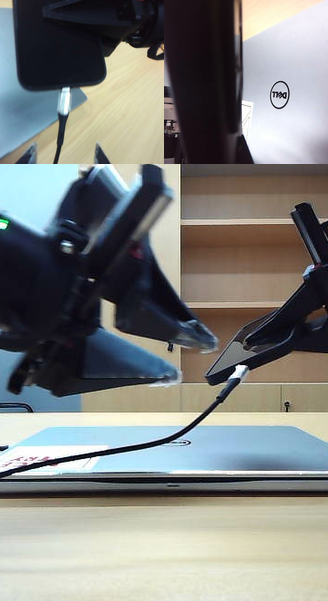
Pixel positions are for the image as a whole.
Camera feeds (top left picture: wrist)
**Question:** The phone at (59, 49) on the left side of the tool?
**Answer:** Yes.

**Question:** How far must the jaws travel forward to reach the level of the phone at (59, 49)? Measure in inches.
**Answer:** The phone at (59, 49) is 3.1 in ahead.

